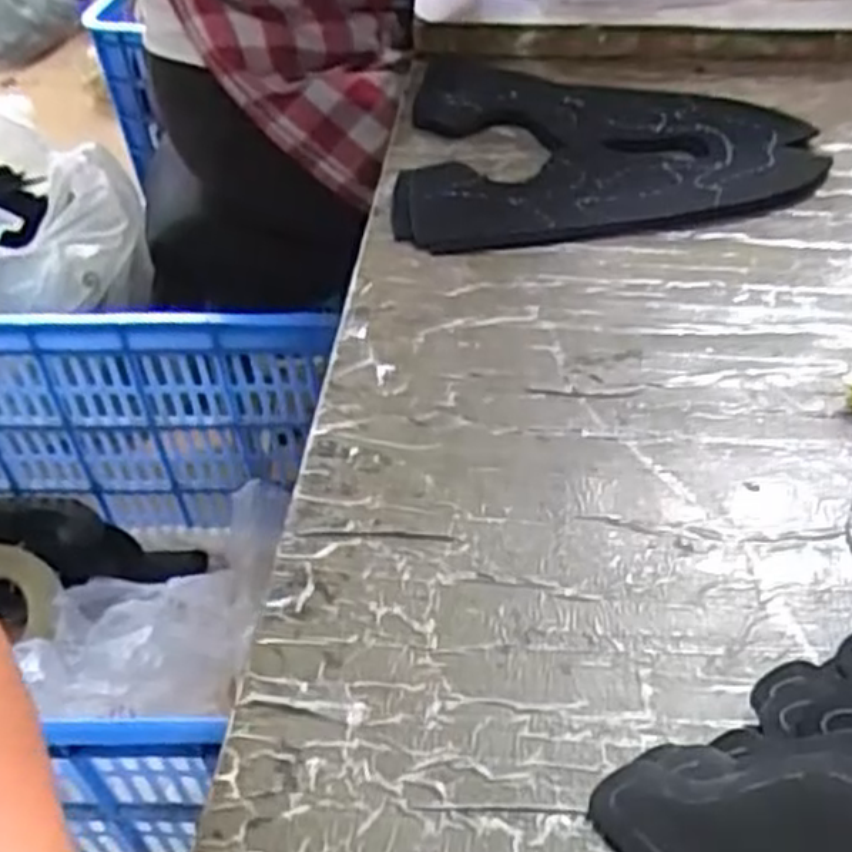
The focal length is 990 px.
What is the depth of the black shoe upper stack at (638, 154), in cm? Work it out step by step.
Opposite edges: (410, 115), (826, 179)
True size ≈ 31.0 cm
Size in pixels = sqrt((826 - 410)^2 + (179 - 115)^2) = 421 px
Depth = focal length * true size / size in pixels = 990 * 31.0 / 421 = 72.9 cm
